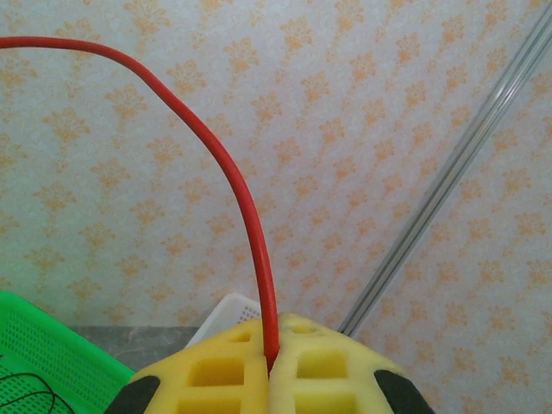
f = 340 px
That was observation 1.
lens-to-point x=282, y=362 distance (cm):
6.6
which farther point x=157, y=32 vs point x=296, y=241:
point x=296, y=241
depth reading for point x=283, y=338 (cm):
7.7
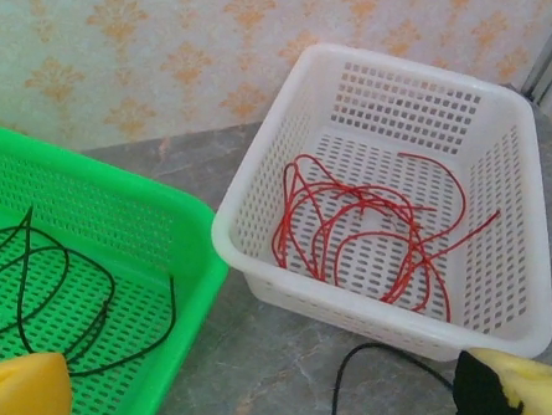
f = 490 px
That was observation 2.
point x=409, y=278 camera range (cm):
49.1
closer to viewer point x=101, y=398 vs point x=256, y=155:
point x=101, y=398
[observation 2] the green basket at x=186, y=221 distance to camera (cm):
41.2
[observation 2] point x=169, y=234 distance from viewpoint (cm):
43.0
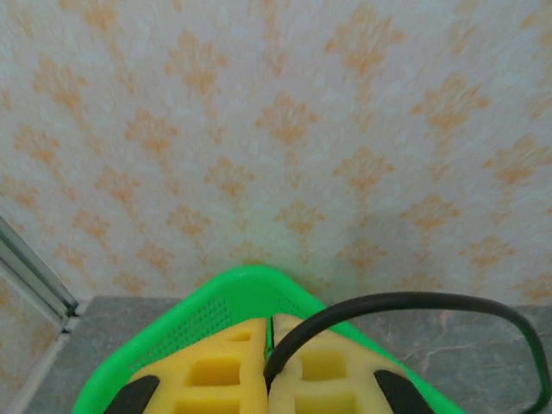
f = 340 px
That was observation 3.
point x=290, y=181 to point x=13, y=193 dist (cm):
36.4
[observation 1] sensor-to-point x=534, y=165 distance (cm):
66.6
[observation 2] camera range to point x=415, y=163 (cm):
61.5
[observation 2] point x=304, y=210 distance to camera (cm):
54.1
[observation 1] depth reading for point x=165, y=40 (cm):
48.0
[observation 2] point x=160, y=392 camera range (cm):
30.5
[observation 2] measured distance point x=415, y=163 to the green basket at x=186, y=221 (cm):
32.8
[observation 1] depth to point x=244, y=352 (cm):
7.3
